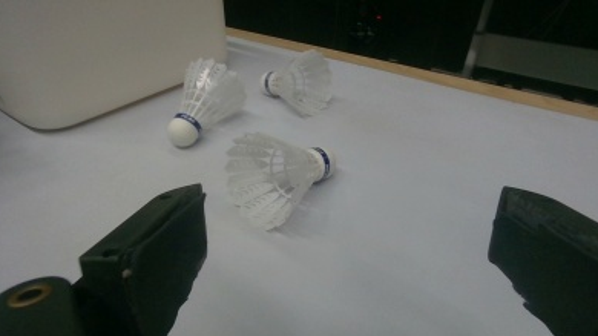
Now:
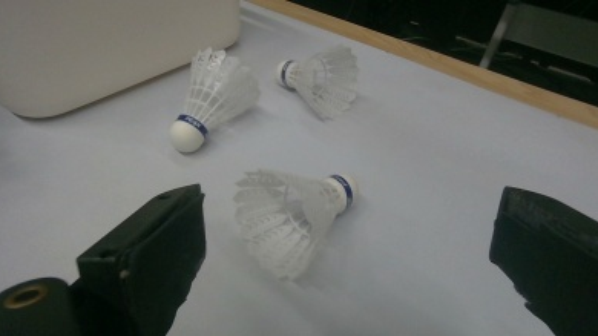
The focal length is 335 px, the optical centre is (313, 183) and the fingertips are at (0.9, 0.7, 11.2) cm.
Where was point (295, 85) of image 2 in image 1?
[277, 90]
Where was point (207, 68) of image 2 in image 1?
[199, 74]
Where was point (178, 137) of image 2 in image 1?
[175, 132]
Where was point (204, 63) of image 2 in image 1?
[196, 71]
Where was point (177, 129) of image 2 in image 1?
[174, 126]
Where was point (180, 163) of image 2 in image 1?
[177, 156]
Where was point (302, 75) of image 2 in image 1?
[283, 80]
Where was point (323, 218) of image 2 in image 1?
[304, 183]
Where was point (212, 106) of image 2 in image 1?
[204, 105]
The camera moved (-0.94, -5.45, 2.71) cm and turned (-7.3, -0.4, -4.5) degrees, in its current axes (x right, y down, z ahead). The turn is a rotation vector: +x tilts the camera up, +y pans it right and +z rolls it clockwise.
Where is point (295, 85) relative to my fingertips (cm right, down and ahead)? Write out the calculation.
Match in image 1: (277, 90)
Lens distortion: small
Without the rotation = (277, 90) rotated by (7.3, 0.4, 4.5) degrees = (287, 40)
Shift in y = 40 - 85 = -45 px
Pixels from centre = 40 - 183 = -143 px
Depth = (focal length · move down - pixels from centre · move ahead) / shift = (335 · (-5.45) - (-143) · 2.71) / (-45) = (-1825.75 - (-387.53)) / (-45) = -1438.22 / (-45) = 32.0 cm
Right of the camera = (x - centre x) · depth / focal length = (295 - 313) · 32.0 / 335 = -1.7 cm
Down from the camera = (y - centre y) · depth / focal length = (85 - 183) · 32.0 / 335 = -9.4 cm
Offset = (right, down, depth) - fingertips = (-1.7, -9.4, 32.0) - (0.9, 0.7, 11.2) = (-2.6, -10.1, 20.8) cm
Between the fingers? no
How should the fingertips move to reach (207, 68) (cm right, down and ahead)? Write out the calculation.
Match in image 1: (199, 74)
Lens distortion: small
Without the rotation = (199, 74) rotated by (7.3, 0.4, 4.5) degrees = (207, 16)
Shift in y = 16 - 68 = -52 px
Pixels from centre = 16 - 183 = -167 px
Depth = (focal length · move down - pixels from centre · move ahead) / shift = (335 · (-5.45) - (-167) · 2.71) / (-52) = (-1825.75 - (-452.57)) / (-52) = -1373.18 / (-52) = 26.4 cm
Right of the camera = (x - centre x) · depth / focal length = (207 - 313) · 26.4 / 335 = -8.4 cm
Down from the camera = (y - centre y) · depth / focal length = (68 - 183) · 26.4 / 335 = -9.1 cm
Offset = (right, down, depth) - fingertips = (-8.4, -9.1, 26.4) - (0.9, 0.7, 11.2) = (-9.3, -9.8, 15.2) cm
Between the fingers? no
